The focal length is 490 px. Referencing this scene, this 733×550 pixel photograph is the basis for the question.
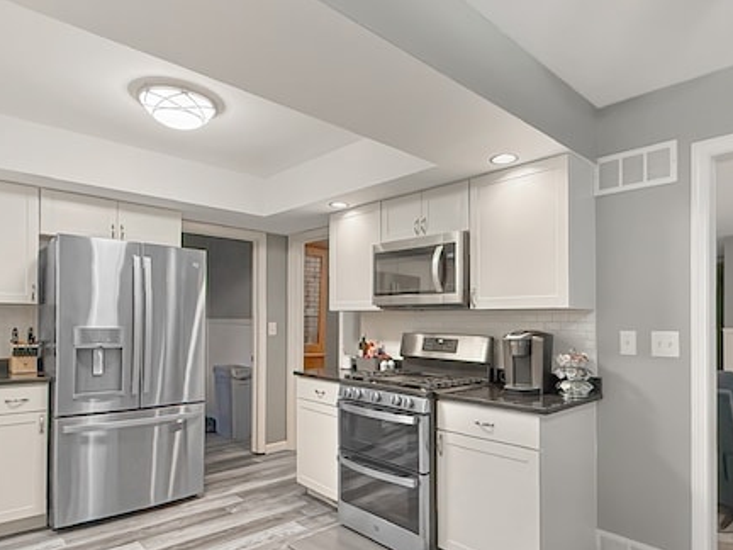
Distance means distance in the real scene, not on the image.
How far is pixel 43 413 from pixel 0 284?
0.87 m

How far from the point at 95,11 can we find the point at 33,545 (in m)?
2.86

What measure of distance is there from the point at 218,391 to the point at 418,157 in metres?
4.01

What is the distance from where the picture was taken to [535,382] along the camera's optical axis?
2634 mm

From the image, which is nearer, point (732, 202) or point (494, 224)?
point (494, 224)

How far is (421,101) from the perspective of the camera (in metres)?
1.99

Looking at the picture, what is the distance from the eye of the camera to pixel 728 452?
309 centimetres

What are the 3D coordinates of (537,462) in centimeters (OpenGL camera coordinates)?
(77, -86, -219)

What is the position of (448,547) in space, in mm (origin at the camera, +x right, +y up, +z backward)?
(433, -1449, -2477)

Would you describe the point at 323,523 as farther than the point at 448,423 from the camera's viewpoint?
Yes

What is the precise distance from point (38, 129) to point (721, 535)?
4.83 meters

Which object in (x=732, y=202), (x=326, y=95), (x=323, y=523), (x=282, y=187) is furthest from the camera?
(x=732, y=202)

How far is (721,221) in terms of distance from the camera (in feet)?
18.1

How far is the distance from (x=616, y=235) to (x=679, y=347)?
0.65 metres

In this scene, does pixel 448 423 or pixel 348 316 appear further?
pixel 348 316

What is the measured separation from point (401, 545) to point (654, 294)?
73.8 inches

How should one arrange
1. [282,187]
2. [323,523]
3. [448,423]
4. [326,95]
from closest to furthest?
1. [326,95]
2. [448,423]
3. [323,523]
4. [282,187]

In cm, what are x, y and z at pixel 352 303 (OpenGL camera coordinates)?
(-12, -23, -371)

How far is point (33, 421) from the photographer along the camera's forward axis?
285 cm

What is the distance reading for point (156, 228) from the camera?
3.70 meters

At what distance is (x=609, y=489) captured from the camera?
2.55 meters

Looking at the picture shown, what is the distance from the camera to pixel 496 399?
2433mm

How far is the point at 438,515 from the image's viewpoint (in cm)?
253
